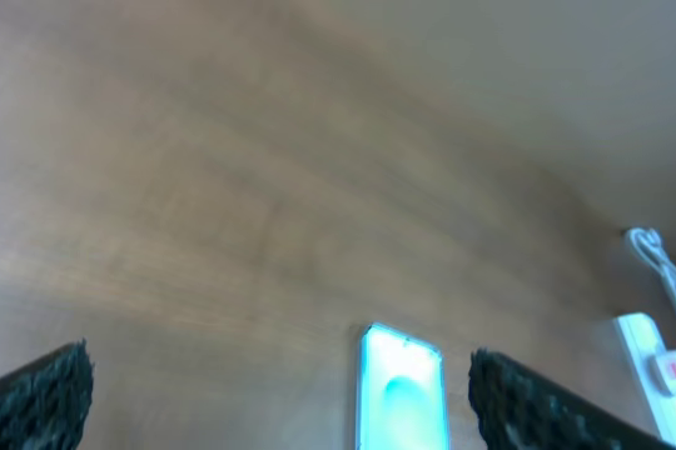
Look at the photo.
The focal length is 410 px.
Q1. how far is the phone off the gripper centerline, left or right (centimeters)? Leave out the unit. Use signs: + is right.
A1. +6.8

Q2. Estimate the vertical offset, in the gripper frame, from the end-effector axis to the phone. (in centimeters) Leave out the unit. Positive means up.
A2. -13.6

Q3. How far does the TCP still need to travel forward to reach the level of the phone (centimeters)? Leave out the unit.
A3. 9.7

